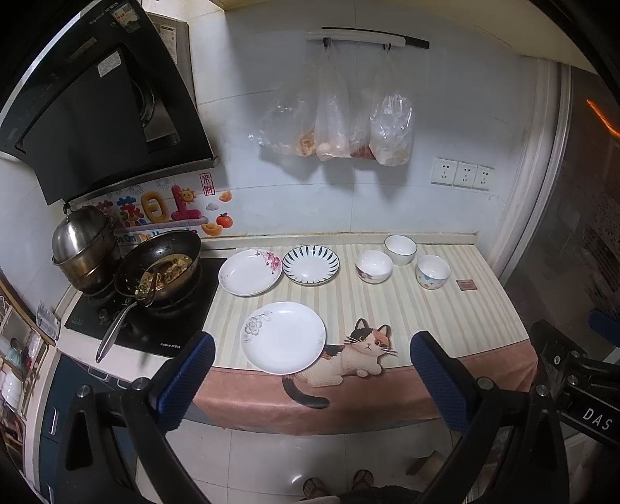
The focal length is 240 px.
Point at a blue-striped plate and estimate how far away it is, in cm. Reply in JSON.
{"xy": [310, 264], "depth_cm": 77.1}
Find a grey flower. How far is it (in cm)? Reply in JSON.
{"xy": [284, 336], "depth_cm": 57.4}
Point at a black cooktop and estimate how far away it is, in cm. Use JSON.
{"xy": [147, 322], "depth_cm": 58.6}
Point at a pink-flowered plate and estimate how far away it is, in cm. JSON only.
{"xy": [250, 272], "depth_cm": 75.4}
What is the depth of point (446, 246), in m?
0.822
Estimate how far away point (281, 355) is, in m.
0.533
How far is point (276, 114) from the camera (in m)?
0.492
